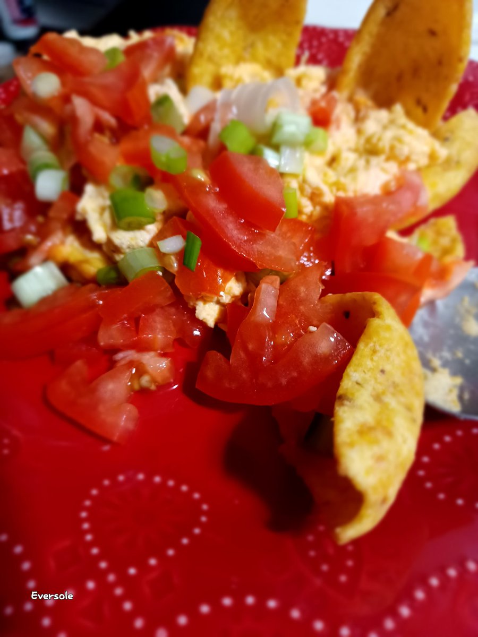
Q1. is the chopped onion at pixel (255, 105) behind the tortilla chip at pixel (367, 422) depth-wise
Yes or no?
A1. Yes.

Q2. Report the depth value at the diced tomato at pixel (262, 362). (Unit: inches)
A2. 5.2

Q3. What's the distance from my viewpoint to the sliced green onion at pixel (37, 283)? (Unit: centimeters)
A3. 15.5

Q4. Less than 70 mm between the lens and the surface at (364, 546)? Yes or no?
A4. No.

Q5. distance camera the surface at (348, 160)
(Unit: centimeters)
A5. 16.1

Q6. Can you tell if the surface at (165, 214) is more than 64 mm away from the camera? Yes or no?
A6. Yes.

